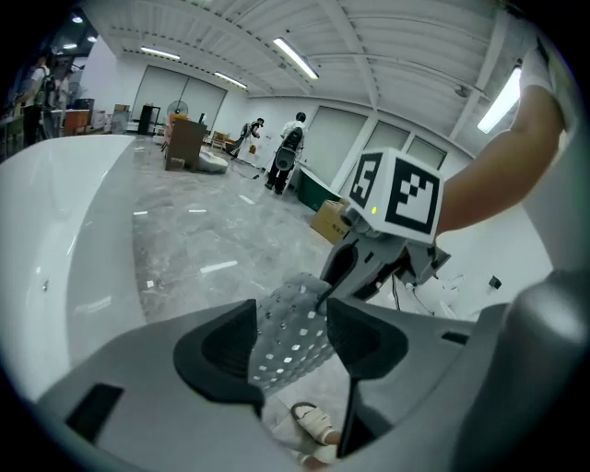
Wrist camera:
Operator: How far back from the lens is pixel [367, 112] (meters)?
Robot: It's 2.516 meters away.
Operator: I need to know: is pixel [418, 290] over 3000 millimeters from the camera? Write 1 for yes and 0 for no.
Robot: 0
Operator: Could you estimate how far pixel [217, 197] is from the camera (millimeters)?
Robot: 1540 millimeters or so.
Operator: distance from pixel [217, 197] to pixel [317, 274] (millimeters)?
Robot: Straight line: 1433 millimeters.
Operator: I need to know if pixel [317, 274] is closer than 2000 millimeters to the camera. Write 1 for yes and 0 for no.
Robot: 1
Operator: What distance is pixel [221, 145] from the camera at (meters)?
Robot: I'd say 5.042 meters.
